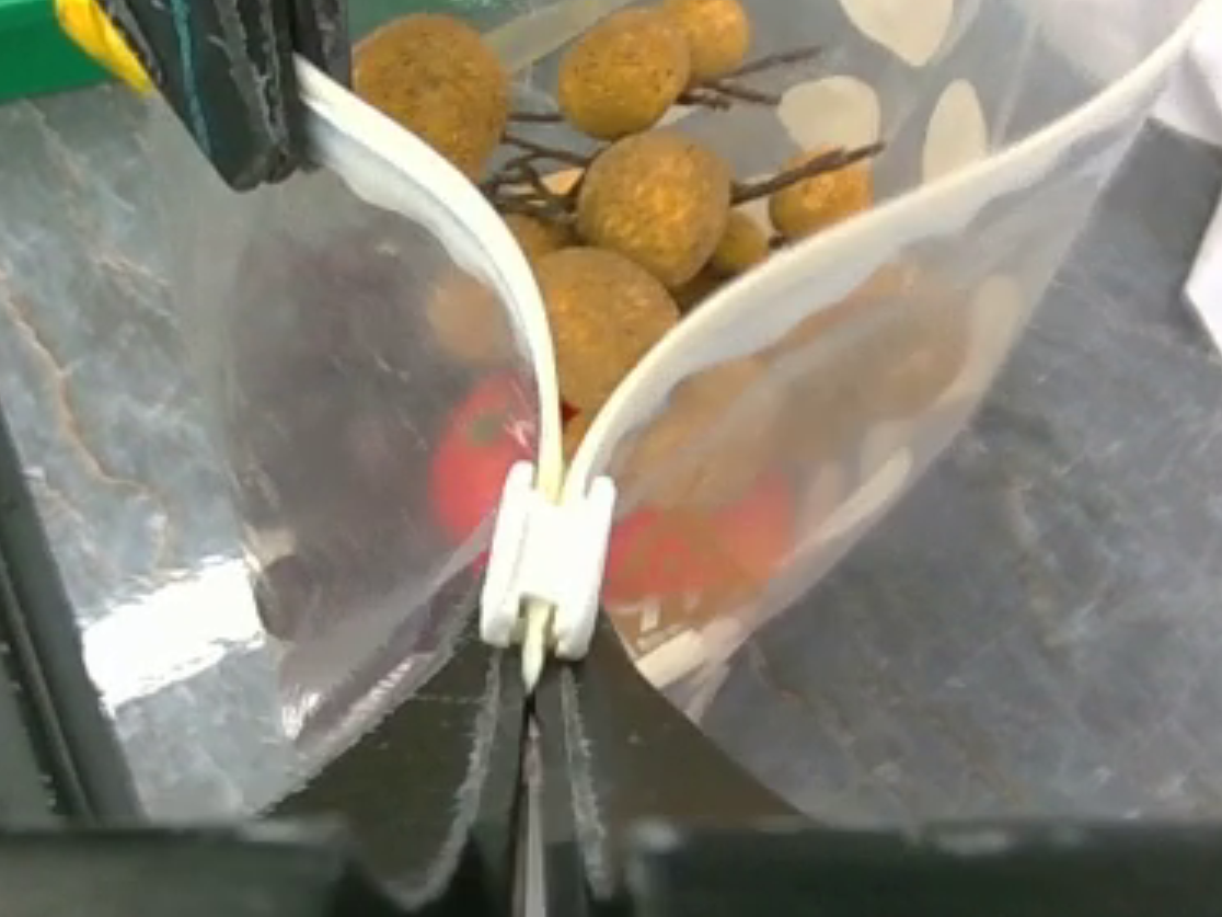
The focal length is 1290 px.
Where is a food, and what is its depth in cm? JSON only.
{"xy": [658, 192], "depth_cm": 20.5}
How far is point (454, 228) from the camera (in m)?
0.129
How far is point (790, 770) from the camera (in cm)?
33.8
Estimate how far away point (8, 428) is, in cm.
37.8
